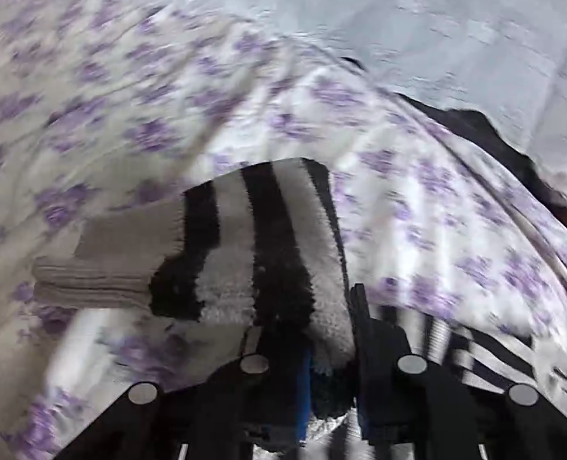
### Which is nearest the camera out of point (55,248) and point (565,101)? Tell me briefly.
The closer one is point (55,248).

### Next: point (124,80) or point (366,384), which is closer to the camera? Tell me briefly.
That's point (366,384).

### which is deeper point (138,329) or point (422,220)
Tell me briefly.
Point (422,220) is more distant.

